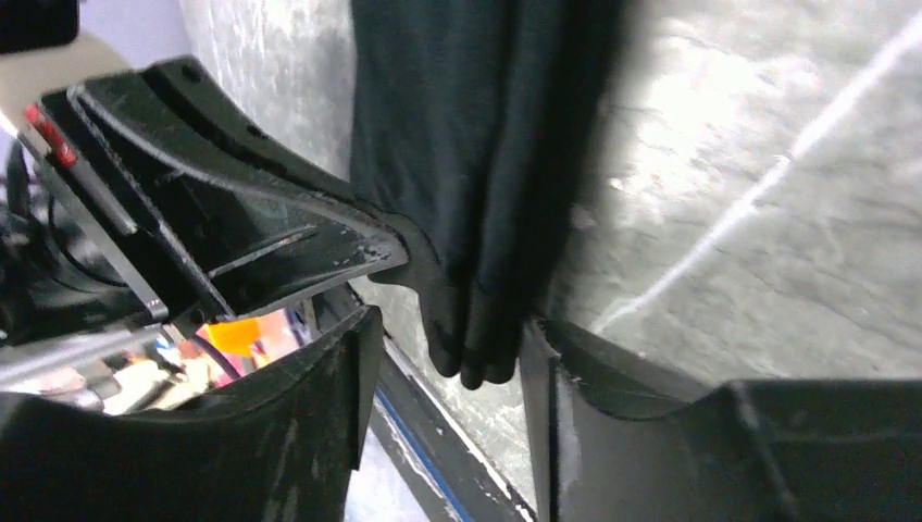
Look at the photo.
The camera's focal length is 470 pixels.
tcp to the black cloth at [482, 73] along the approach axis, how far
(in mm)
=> To be level with the black cloth at [482, 73], the gripper must still advance 20 mm.
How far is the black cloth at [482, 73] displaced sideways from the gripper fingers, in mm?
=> Compared with the fingertips, the black cloth at [482, 73] sits off to the side by 9 mm right.
